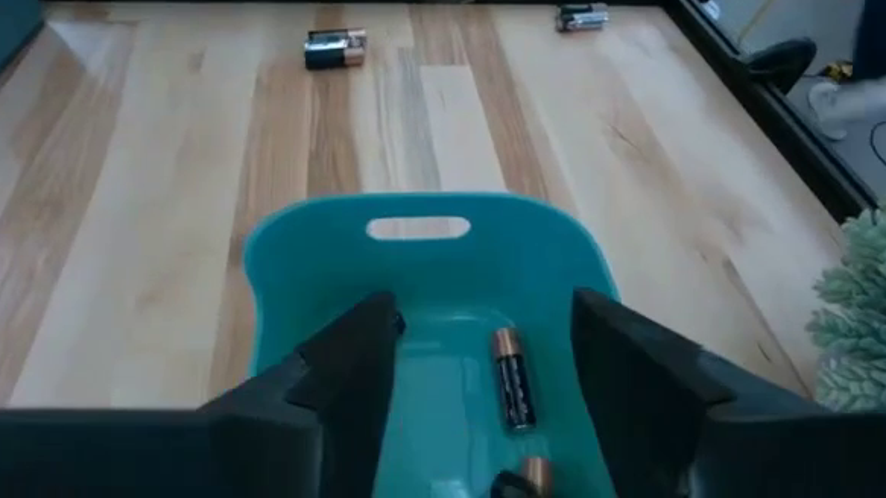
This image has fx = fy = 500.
1. How far sideways must you move the gripper to be aligned with the black battery at [333, 47], in inches? Answer in JSON. Use signs: + is right.
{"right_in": -3.6}
2. Is the gripper going to be short of the black battery at [333, 47] even after moving 7.2 inches in the direction it points? Answer in JSON.
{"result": true}
3. Which direction along the image's vertical axis must the gripper shift to point at the black battery at [333, 47]? Answer in JSON.
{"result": "up"}
4. Within 1 inch, is the end effector aimed at the teal tray at [485, 280]? Answer in JSON.
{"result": false}
